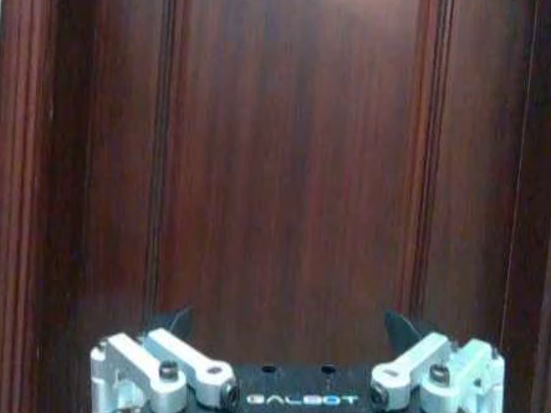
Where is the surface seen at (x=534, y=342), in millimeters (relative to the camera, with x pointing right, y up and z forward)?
(325, -128, 514)

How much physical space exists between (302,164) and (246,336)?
221 millimetres

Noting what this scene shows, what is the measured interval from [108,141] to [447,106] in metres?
0.523

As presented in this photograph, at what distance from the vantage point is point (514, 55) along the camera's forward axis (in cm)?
57.5

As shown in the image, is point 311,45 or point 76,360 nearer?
point 311,45

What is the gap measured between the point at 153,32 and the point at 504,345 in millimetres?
626

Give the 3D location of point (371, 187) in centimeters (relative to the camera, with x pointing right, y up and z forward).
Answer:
(14.4, 2.2, 61.1)

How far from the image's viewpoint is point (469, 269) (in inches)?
23.62

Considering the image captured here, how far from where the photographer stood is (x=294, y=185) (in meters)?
0.621

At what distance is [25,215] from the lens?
1.782 feet

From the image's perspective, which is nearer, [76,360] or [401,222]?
[401,222]

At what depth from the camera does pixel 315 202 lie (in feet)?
2.035

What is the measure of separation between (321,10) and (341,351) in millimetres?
392

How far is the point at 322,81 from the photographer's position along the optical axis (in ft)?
1.997

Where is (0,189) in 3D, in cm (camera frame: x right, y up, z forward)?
(-37.4, 1.7, 54.0)

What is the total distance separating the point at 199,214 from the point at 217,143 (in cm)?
8.8

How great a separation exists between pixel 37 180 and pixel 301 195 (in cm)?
37.4

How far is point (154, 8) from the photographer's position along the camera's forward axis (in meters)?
0.621

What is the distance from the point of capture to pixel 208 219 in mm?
636

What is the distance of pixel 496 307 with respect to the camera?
0.592 metres
